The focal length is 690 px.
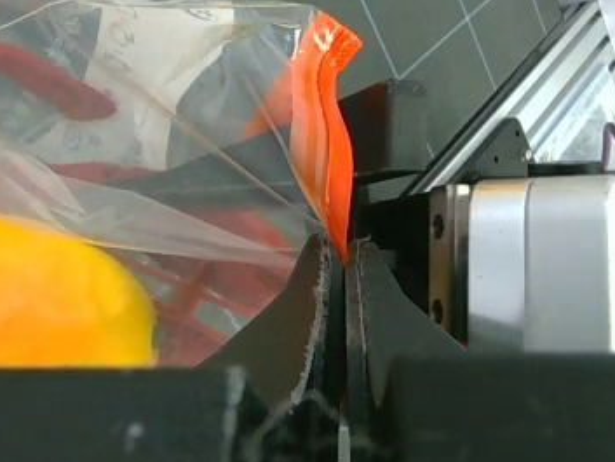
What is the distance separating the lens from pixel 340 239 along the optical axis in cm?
13.7

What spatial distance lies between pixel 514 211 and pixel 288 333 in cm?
6.2

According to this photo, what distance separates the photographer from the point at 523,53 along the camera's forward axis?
60.2 centimetres

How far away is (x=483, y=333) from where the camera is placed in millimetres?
135

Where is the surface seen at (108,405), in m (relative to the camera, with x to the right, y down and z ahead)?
(-0.010, 0.008, 0.035)

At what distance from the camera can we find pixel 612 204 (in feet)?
0.40

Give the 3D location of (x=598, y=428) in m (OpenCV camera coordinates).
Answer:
(0.014, 0.009, 0.032)

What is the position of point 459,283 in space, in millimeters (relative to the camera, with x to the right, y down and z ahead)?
(32, 11, 145)

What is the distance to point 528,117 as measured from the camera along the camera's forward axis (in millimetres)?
606

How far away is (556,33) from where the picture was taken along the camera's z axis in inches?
25.21

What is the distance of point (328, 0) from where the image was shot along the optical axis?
448 mm

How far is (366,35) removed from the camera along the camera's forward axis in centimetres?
47.3

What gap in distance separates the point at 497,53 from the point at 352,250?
493 mm

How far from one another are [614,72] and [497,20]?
21.6 cm

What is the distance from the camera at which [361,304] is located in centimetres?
10.3

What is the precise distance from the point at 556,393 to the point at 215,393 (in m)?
0.02

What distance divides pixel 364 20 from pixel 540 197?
369 millimetres
